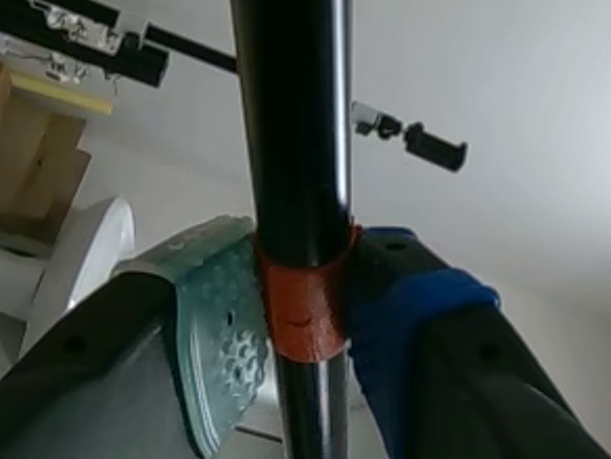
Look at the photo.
Is it the spot at (436, 86) or the spot at (580, 342) that's farther from the camera?
The spot at (580, 342) is deeper.
Between the spot at (517, 63) and the spot at (55, 206), which is further from where the shot was taken?
The spot at (55, 206) is the farther one.
From the camera, how far is the spot at (492, 147)? [m]
Estimated at 1.81 metres.
How much distance separates the camera from the spot at (453, 61)? [m]
Around 1.57 metres.
